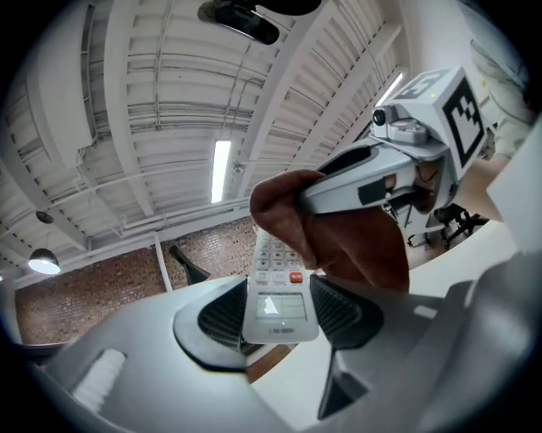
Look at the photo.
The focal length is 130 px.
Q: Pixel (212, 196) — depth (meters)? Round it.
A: about 1.98 m
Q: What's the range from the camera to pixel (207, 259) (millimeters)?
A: about 2317 mm
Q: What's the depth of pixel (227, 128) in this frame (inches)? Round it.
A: about 69 in
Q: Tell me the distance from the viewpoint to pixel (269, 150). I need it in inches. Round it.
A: about 103 in
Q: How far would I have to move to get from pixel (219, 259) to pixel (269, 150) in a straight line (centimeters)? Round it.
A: about 254 cm
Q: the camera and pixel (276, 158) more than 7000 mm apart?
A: no
